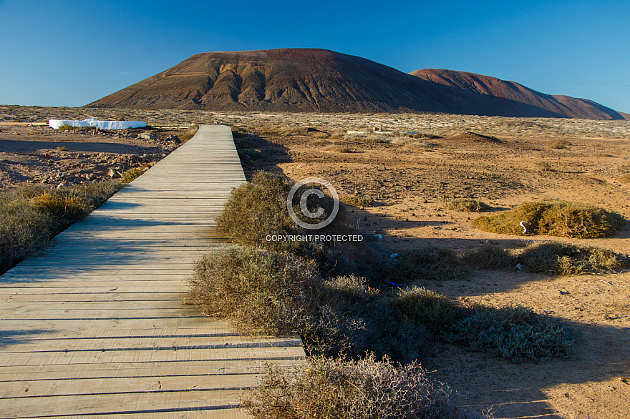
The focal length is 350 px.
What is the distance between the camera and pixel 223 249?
3.14 meters

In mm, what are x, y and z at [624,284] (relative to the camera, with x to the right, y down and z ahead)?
(3954, 965, 4516)

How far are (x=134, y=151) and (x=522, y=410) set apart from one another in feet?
46.8

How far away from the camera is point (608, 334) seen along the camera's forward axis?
3.43m

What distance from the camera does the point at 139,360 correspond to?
202 centimetres

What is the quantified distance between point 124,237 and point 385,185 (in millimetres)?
7791

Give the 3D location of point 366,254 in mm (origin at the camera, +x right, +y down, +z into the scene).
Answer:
(718, 638, 4961)

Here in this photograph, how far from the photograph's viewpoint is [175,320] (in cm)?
240

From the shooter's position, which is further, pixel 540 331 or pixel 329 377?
pixel 540 331

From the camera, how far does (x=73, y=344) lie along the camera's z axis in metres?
2.11

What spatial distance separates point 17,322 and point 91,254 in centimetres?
118

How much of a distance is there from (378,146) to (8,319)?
1845cm

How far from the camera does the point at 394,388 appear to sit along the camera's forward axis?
1.62 meters

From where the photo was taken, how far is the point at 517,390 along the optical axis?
2639 millimetres

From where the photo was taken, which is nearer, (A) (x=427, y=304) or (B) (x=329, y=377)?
(B) (x=329, y=377)

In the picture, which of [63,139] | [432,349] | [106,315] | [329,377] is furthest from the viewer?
[63,139]

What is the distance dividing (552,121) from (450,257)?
55.1 metres

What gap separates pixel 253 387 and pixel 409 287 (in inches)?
118

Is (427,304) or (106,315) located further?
(427,304)

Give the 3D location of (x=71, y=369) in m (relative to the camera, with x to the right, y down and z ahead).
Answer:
(-1.32, 0.87, 1.92)

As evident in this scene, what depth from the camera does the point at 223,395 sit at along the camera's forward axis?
70.2 inches

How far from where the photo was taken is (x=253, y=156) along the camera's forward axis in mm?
13547

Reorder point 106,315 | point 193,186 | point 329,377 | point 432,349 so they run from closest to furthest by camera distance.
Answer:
point 329,377 < point 106,315 < point 432,349 < point 193,186
